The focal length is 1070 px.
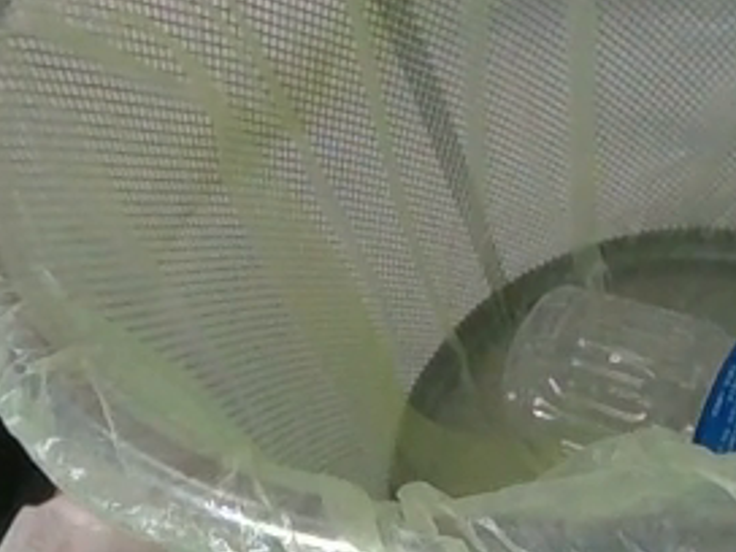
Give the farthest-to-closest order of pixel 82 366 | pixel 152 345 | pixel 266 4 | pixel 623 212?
1. pixel 623 212
2. pixel 266 4
3. pixel 152 345
4. pixel 82 366

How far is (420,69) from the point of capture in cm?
37.7

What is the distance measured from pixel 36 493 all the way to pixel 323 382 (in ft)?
0.355

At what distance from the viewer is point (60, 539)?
492mm

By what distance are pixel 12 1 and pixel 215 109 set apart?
7.9 centimetres

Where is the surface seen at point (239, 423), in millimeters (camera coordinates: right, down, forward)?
(-37, 42, 299)

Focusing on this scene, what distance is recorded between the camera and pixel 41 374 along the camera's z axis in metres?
0.174

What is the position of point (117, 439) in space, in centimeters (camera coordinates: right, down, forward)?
(-3.9, 2.6, 16.3)

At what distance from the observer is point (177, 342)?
278mm

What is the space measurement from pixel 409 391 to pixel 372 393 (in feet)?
0.117

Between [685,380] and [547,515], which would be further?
[685,380]

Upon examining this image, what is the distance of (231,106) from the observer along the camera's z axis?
324 millimetres

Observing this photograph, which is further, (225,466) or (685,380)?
(685,380)

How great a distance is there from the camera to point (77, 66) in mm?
266

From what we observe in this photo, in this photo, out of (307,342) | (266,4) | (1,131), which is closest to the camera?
(1,131)

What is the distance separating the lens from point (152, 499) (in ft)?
0.508

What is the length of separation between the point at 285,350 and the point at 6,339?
0.585 feet

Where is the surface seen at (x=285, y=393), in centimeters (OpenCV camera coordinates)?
(-2.7, 3.9, 34.7)

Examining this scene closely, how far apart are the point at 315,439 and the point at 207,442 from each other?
20.4cm

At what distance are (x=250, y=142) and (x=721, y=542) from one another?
0.236 m

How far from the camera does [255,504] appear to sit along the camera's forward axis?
148 millimetres

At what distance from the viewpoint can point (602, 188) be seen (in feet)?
1.462
